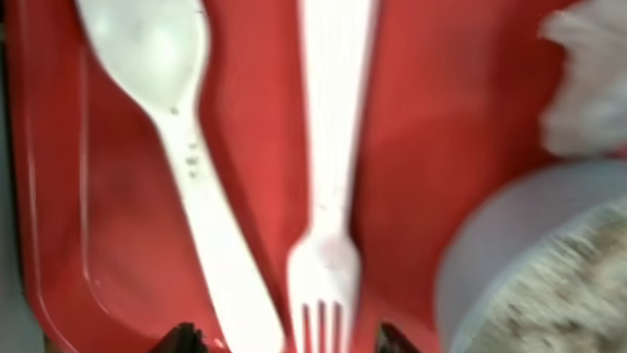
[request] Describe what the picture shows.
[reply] A white spoon and a white fork lie on a red tray, beside a greyish round container with pale, lumpy contents and a crumpled whitish item, with dark tips at the bottom edge.
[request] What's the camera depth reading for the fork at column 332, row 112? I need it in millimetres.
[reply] About 149 millimeters from the camera.
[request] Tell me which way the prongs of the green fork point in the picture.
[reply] The fork is white, not green, and its prongs point towards the bottom of the picture.
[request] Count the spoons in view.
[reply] There is one spoon.
